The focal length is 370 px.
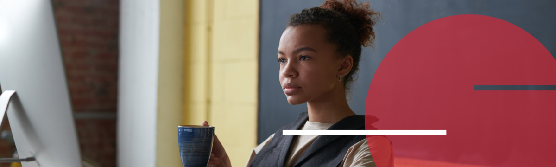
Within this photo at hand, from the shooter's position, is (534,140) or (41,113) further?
(534,140)

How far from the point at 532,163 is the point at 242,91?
1.44 metres

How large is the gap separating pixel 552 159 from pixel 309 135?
739mm

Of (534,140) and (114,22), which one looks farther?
(114,22)

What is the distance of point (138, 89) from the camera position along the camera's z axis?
2604 millimetres

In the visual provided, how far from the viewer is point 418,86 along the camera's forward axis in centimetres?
138

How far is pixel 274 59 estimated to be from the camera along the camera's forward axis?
6.64 feet

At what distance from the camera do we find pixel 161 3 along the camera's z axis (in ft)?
8.04

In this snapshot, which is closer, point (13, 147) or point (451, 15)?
point (451, 15)

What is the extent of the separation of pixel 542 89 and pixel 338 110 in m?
0.72

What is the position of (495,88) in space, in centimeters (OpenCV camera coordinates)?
(69, 2, 118)

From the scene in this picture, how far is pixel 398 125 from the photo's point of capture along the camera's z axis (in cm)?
143

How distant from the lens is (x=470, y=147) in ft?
4.08

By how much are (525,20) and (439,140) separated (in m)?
0.49

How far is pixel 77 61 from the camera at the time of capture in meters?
2.67

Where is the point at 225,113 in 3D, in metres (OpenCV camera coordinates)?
(-0.31, 0.18, 2.25)

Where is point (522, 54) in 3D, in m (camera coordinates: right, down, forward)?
(0.76, -0.09, 1.16)

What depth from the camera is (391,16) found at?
1.57 metres

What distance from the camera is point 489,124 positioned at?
1180mm

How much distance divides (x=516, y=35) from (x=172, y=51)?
6.37 feet

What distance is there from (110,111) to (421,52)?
7.61 ft

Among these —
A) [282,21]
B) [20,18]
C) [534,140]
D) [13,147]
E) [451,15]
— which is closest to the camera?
[20,18]

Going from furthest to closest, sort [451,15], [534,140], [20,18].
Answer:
[451,15] → [534,140] → [20,18]
